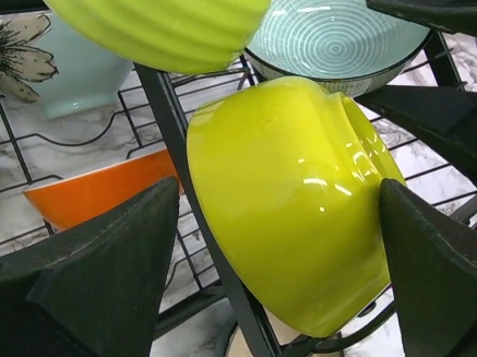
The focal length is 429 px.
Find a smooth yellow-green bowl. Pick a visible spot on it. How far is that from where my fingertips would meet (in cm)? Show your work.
Where the fingertips would meet: at (277, 188), depth ≈ 14.9 cm
Smooth yellow-green bowl: at (294, 193), depth ≈ 13.8 cm
Ahead = object depth - fingertip depth = 13.8 - 14.9 = -1.1 cm
Right of the fingertips ≈ 0.6 cm
Down from the fingertips ≈ 0.0 cm
Straight-line distance = sqrt(ahead^2 + right^2 + down^2) = sqrt((-1.1)^2 + 0.6^2 + 0.0^2) = 1.3 cm
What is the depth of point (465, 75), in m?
0.769
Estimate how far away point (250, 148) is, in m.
0.147
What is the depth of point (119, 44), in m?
0.155
